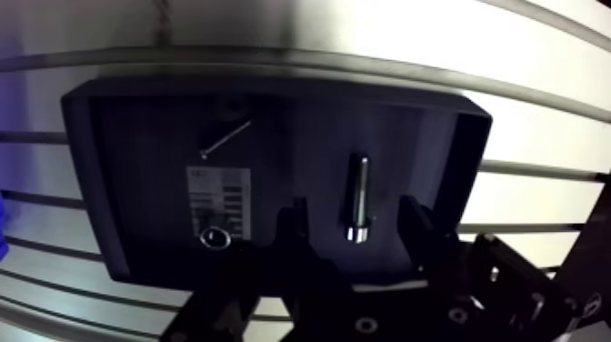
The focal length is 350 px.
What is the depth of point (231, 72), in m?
0.167
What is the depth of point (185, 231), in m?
0.209
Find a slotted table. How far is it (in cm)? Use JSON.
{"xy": [527, 110], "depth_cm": 17.6}
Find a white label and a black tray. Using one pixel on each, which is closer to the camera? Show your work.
White label: pixel (219, 196), depth: about 19.6 cm
Black tray: pixel (85, 182), depth: about 16.2 cm
Depths: 16.2 < 19.6
Answer: black tray
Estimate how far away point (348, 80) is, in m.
0.171
